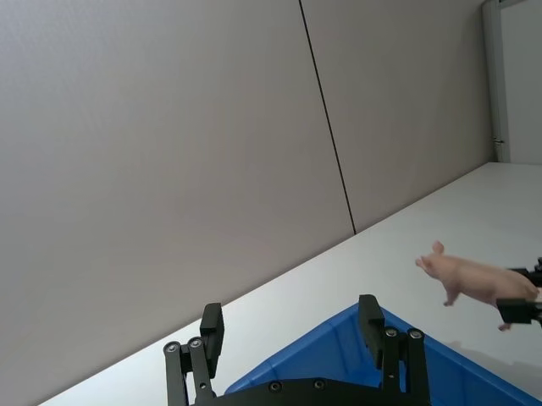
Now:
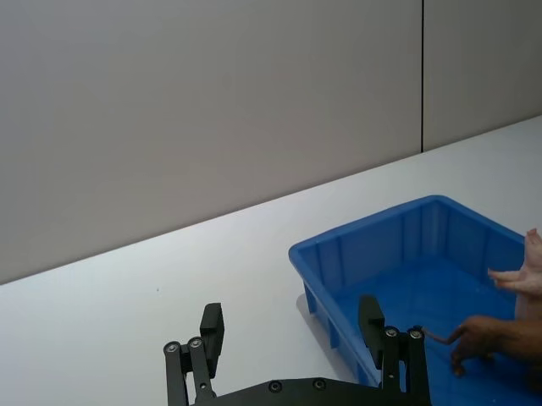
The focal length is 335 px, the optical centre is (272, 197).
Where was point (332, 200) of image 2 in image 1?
[275, 304]
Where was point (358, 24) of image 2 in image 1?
[272, 133]
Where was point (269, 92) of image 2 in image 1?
[196, 208]
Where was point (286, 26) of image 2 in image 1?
[204, 146]
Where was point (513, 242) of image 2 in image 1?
[436, 353]
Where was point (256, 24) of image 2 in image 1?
[173, 150]
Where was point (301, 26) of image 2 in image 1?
[217, 144]
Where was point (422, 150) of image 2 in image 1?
[355, 232]
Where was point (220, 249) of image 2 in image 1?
[161, 386]
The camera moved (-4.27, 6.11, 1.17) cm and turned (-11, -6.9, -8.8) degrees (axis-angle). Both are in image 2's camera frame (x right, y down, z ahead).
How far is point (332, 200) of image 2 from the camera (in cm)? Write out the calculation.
Match in image 1: (275, 304)
Lens distortion: small
Corrected for the turn = (275, 304) rotated by (11, 6.9, 8.8) degrees = (304, 239)
Disparity in y = 239 - 200 = 39 px
Pixels from centre = 239 - 197 = 42 px
Depth = (focal length * move down - pixels from centre * move ahead) / disparity = (335 * 6.11 - 42 * 1.17) / 39 = (2046.85 - 49.14) / 39 = 1997.71 / 39 = 51.2 cm
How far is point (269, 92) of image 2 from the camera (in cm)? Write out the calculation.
Match in image 1: (196, 208)
Lens distortion: small
Corrected for the turn = (196, 208) rotated by (11, 6.9, 8.8) degrees = (241, 135)
Disparity in y = 135 - 92 = 43 px
Pixels from centre = 135 - 197 = -62 px
Depth = (focal length * move down - pixels from centre * move ahead) / disparity = (335 * 6.11 - (-62) * 1.17) / 43 = (2046.85 - (-72.54)) / 43 = 2119.39 / 43 = 49.3 cm
